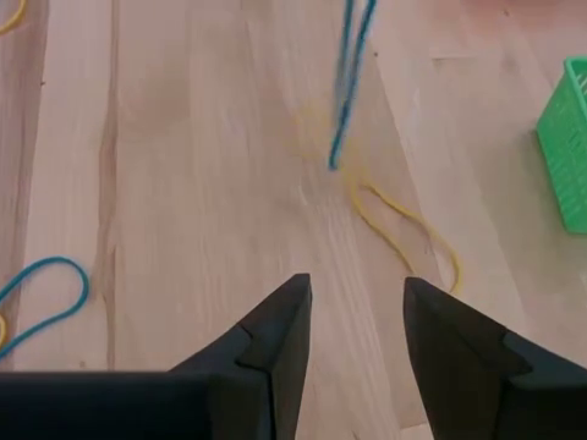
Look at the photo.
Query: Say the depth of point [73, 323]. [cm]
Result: Maybe 21.5 centimeters.
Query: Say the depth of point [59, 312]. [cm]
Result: Maybe 21.7 centimeters.
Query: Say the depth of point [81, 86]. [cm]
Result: Maybe 27.7 centimeters.
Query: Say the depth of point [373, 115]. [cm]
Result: Maybe 28.3 centimeters.
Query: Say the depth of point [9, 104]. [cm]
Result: Maybe 26.7 centimeters.
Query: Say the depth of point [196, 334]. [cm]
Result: Maybe 21.6 centimeters.
